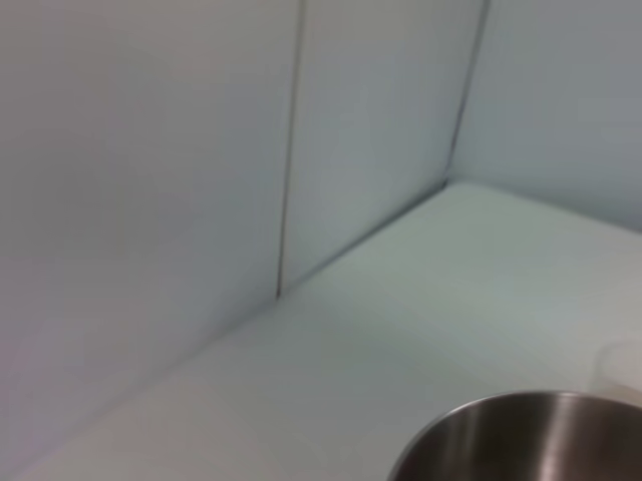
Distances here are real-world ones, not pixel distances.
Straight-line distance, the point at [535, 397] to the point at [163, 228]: 25.2 cm.
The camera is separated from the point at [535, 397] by 34.3 cm.
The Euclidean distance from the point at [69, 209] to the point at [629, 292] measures 54.4 cm.
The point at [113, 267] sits 38.6 cm from the camera.
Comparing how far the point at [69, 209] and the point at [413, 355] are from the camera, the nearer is the point at [69, 209].
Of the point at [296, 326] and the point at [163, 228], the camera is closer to the point at [163, 228].
